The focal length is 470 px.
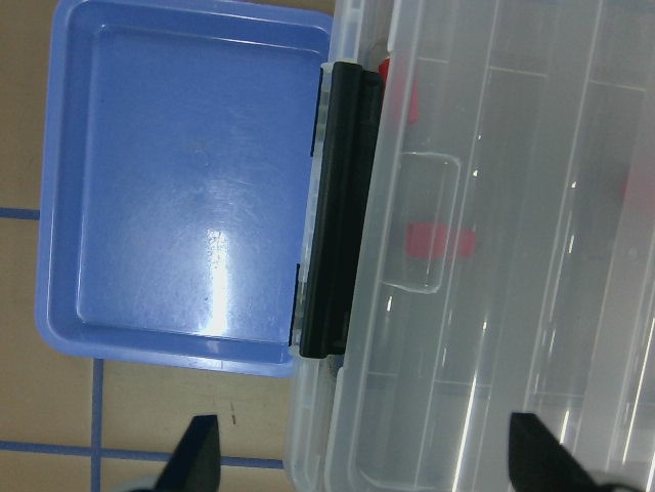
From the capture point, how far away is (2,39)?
43.8 cm

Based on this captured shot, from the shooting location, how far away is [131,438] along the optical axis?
1.574ft

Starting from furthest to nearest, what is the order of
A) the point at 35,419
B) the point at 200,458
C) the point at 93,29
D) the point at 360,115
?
the point at 35,419 → the point at 93,29 → the point at 360,115 → the point at 200,458

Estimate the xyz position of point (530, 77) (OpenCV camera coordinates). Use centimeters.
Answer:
(12.8, -10.8, 30.5)

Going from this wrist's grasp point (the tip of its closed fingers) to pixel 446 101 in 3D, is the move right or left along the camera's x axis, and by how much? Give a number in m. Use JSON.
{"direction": "right", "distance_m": 0.060}

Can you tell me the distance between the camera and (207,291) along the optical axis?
465 mm

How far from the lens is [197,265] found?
1.517ft

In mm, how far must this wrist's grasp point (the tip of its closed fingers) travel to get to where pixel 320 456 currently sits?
177

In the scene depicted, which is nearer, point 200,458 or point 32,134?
point 200,458

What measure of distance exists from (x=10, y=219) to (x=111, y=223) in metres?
0.10

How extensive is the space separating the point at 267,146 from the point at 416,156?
195 mm

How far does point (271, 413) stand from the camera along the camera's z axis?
47.9 centimetres

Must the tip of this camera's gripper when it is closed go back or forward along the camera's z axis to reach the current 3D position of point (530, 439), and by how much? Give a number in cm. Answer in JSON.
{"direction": "back", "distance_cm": 3.1}

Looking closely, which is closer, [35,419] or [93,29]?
[93,29]

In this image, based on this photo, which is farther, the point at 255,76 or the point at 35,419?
the point at 35,419

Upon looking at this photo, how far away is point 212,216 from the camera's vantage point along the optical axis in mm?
458

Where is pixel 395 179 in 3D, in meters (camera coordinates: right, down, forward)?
(0.040, -0.041, 0.297)

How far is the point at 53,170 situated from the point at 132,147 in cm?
7.1

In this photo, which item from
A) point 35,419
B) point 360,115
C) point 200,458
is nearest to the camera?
point 200,458

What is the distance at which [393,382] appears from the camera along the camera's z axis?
317 mm

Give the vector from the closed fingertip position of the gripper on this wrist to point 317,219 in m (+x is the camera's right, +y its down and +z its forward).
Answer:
(-0.021, -0.074, 0.131)

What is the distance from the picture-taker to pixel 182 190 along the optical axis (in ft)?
1.49

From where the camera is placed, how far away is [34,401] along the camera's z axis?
0.47 meters

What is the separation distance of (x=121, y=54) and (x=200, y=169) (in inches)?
4.99

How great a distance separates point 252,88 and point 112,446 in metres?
0.38

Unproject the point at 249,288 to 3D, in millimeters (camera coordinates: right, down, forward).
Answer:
(-81, 42, 466)

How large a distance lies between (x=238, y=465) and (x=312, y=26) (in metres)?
0.43
